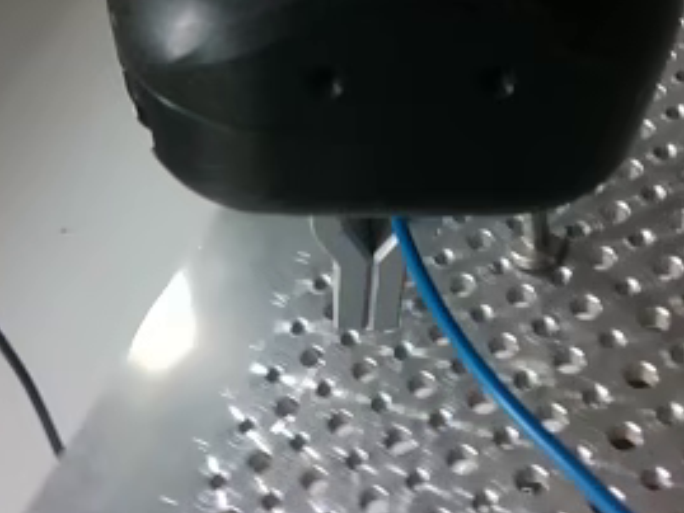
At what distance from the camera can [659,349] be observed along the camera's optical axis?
0.755 feet

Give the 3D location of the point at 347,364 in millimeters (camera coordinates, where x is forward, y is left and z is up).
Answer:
(257, -2, -36)

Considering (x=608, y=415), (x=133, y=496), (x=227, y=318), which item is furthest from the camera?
(x=227, y=318)

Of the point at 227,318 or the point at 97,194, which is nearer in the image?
the point at 227,318

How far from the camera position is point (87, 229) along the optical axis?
4.728ft

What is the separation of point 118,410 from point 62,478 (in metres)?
0.029

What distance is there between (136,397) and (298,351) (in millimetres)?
61

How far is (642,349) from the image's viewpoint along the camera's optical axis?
0.760 ft

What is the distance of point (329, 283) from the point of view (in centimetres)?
28.1

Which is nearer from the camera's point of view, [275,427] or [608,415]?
[608,415]

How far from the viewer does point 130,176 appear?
1.502 m

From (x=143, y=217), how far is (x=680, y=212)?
1.262 meters

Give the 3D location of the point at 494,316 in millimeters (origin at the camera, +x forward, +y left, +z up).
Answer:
(253, -49, -19)

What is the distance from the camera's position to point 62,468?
0.261 metres

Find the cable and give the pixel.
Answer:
(509, 405)

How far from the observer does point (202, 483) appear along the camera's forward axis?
0.244m

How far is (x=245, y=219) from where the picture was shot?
0.314m

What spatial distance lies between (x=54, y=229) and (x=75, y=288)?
0.171 metres
